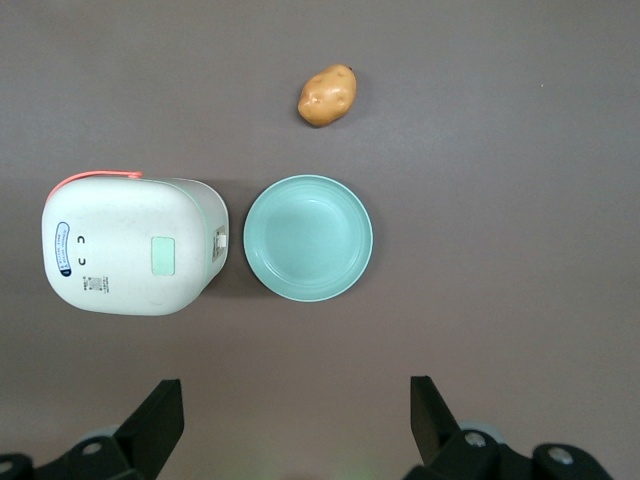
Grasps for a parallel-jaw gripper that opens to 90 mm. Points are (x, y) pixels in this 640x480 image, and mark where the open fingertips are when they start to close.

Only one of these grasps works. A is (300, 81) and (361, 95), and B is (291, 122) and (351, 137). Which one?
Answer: A

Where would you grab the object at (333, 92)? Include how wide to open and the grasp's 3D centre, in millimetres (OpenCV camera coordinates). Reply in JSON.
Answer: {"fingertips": [[314, 70], [341, 125]], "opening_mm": 86, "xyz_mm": [5, -205, 553]}

